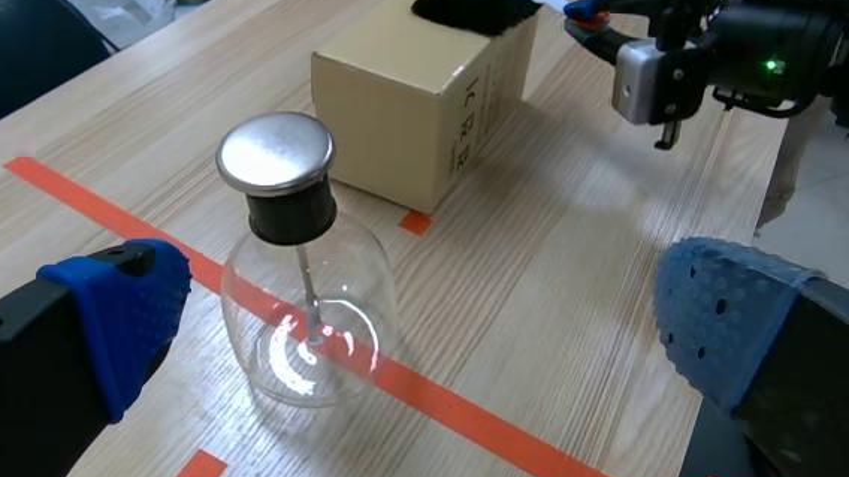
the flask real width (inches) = 3
